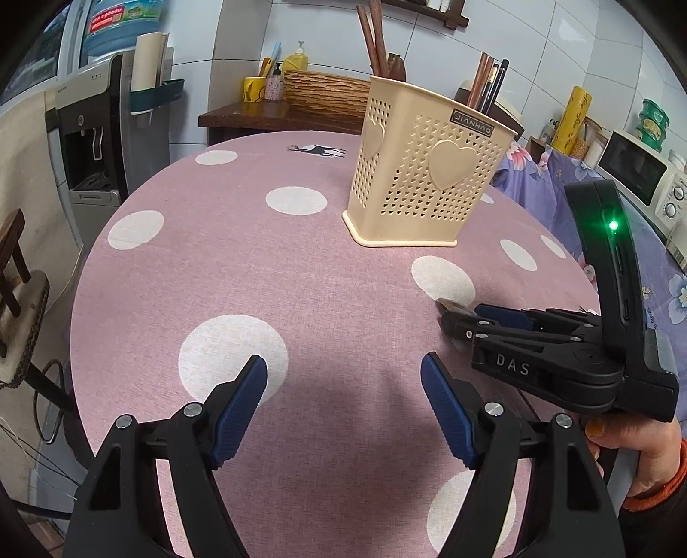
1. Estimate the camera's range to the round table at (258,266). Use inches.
8.0 inches.
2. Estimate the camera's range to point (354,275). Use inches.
8.7 inches.
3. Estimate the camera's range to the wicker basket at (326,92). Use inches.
22.0 inches.
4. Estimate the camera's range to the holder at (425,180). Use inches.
8.2 inches.
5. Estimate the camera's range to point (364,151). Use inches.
8.5 inches.
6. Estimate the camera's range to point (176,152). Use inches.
27.4 inches.
